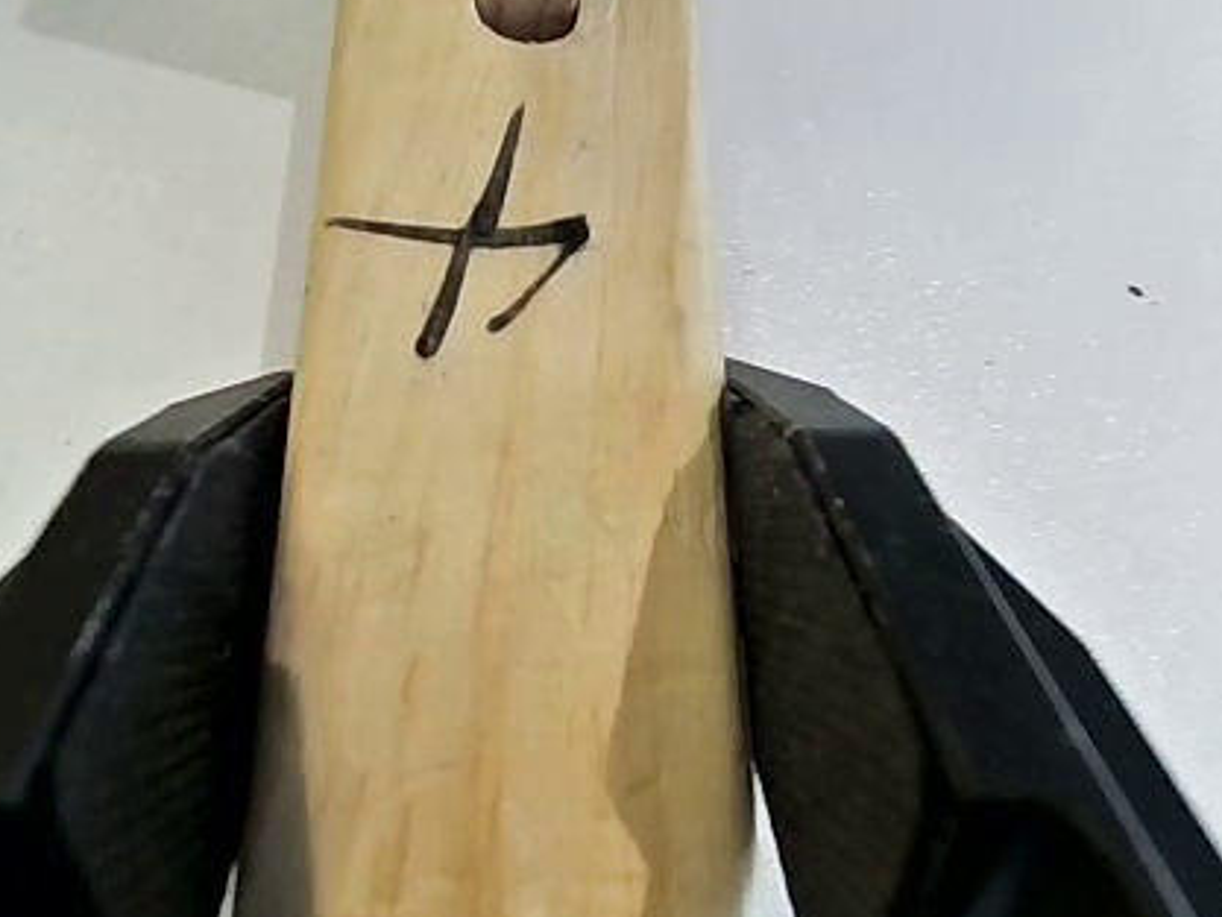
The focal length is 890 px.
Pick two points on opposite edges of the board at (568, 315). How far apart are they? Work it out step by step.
Real span: about 4.1 cm
Opposite edges: (309, 299), (716, 325)
Apparent span = sqrt((716 - 309)^2 + (325 - 299)^2) = 408 px
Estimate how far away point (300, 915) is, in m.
0.071
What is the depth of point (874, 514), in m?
0.065
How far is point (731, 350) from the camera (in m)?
0.116
